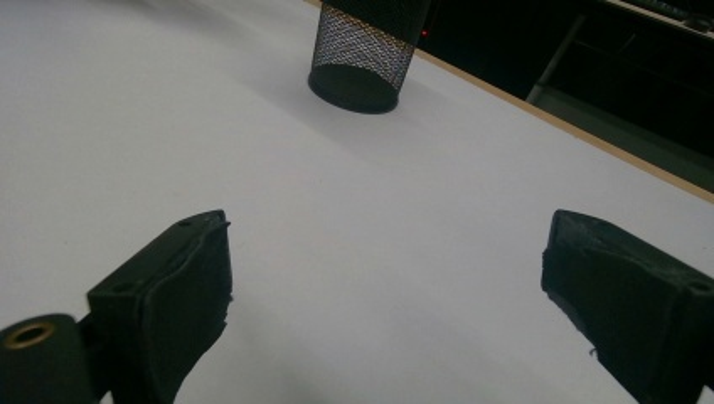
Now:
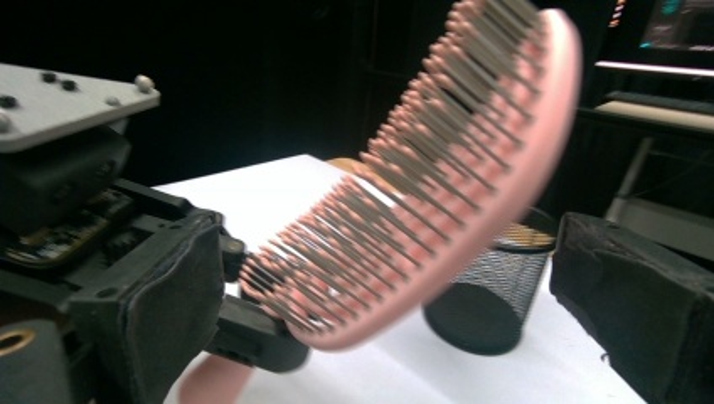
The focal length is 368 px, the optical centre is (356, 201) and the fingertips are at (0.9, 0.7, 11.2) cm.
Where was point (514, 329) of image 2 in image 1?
[391, 96]
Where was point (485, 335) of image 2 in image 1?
[366, 98]
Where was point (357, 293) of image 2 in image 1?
out of view
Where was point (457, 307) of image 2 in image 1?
[338, 77]
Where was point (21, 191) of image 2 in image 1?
out of view
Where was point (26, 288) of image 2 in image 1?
out of view
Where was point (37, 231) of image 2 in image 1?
out of view
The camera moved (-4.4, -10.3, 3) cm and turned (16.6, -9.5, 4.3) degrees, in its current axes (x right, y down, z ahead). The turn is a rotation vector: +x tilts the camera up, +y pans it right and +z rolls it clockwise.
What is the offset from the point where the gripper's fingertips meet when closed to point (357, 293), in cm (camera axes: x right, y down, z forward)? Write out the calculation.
Same point in image 1: out of view, so can't triangulate
Depth by eye ≈ 10.0 cm
Right of the camera = (x - centre x) · depth / focal length = (357 - 356) · 10.0 / 368 = 0.0 cm
Down from the camera = (y - centre y) · depth / focal length = (293 - 201) · 10.0 / 368 = 2.5 cm
From the fingertips = (right, down, depth) - fingertips = (0.0, 2.5, 10.0) - (0.9, 0.7, 11.2) = (-0.9, 1.8, -1.2) cm
Would the fingertips close on that exact spot? maybe
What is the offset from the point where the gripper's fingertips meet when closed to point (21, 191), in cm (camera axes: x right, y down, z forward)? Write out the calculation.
Same point in image 1: out of view, so can't triangulate
Depth by eye ≈ 12.9 cm
Right of the camera ≈ -11.9 cm
Down from the camera ≈ -0.4 cm
From the fingertips = (right, down, depth) - fingertips = (-11.9, -0.4, 12.9) - (0.9, 0.7, 11.2) = (-12.8, -1.1, 1.7) cm
Would the fingertips close on that exact spot? no
